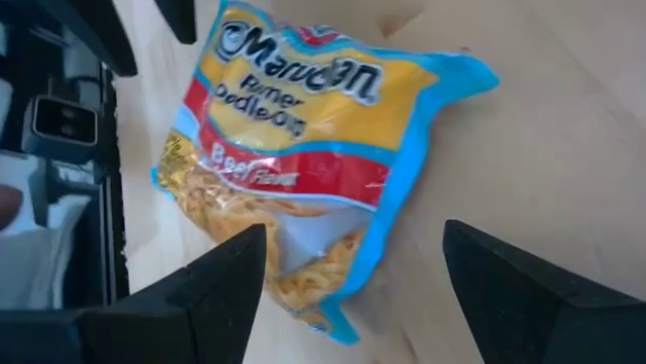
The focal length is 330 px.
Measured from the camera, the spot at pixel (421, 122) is 11.1 cm away.
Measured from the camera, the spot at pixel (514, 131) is 11.6 cm away.
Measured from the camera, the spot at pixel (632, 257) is 9.2 cm away.
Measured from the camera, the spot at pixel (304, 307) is 12.0 cm away.
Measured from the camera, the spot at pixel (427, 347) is 11.8 cm away.
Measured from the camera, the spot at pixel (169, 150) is 16.5 cm away.
